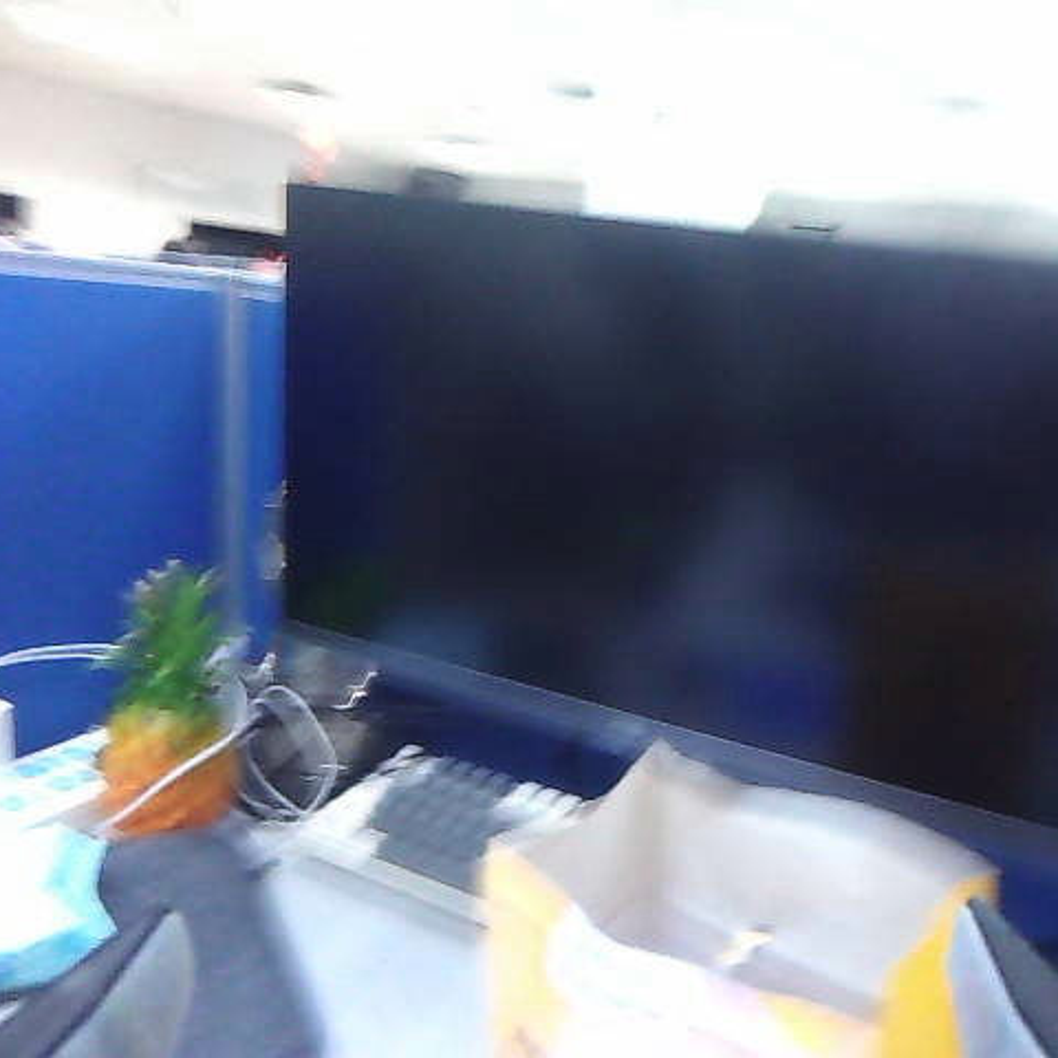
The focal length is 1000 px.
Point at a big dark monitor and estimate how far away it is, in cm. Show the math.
Position in the image: (719, 530)
Endpoints: (696, 750), (742, 234)
Size in pixels = √((742 - 696)² + (750 - 234)²) = 518 px
Real size ≈ 33.7 cm
Depth = focal length × real size / size in pixels = 1000 × 33.7 / 518 = 65.1 cm
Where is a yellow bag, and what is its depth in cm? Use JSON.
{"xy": [719, 929], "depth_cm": 41.3}
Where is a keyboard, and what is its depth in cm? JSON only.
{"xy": [439, 818], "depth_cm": 80.8}
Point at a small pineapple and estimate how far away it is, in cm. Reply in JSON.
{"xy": [162, 737], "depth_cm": 77.1}
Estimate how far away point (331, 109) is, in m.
4.421
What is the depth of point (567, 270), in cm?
65.9
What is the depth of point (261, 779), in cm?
84.8
